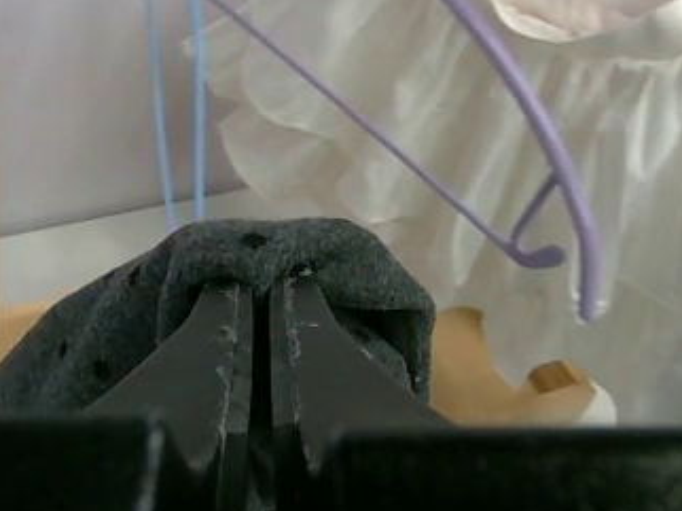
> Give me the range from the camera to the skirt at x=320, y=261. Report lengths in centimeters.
13.1 cm
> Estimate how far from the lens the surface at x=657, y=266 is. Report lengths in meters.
0.549 m
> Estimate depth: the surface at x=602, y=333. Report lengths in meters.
0.604 m
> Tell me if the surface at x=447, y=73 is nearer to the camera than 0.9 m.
yes
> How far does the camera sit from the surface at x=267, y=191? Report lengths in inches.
28.3 in
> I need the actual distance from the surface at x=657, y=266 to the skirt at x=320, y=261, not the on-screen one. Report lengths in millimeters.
466 mm
